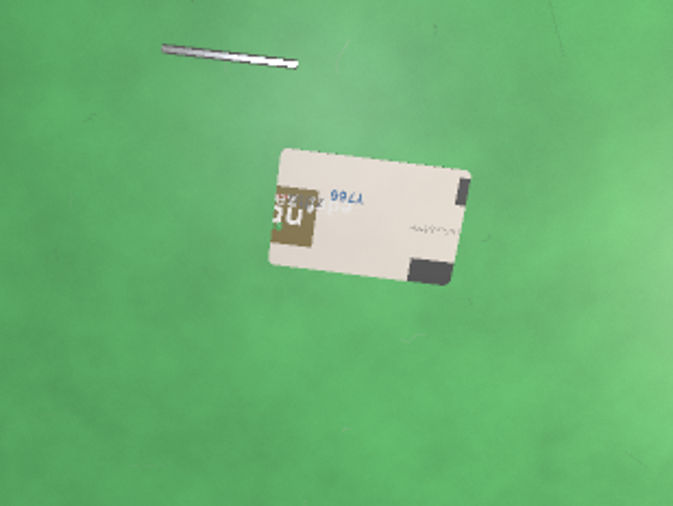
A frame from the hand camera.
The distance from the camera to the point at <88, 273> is 14.1 inches.
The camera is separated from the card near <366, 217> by 14.0 inches.
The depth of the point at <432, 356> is 14.7 inches.
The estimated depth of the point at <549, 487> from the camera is 15.4 inches.
